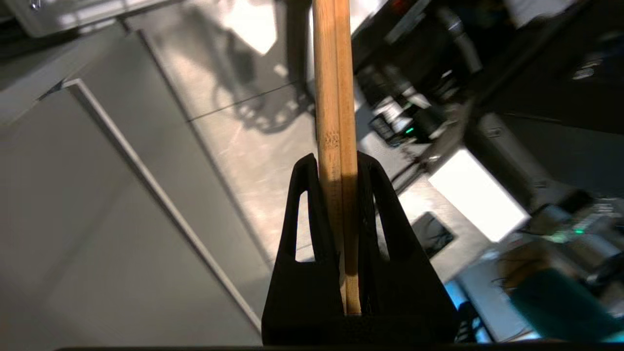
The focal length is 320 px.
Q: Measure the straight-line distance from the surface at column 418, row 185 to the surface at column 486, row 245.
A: 5.0 inches
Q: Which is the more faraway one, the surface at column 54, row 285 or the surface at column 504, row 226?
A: the surface at column 504, row 226
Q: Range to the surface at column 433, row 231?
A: 16.1 inches
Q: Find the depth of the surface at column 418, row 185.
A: 15.2 inches
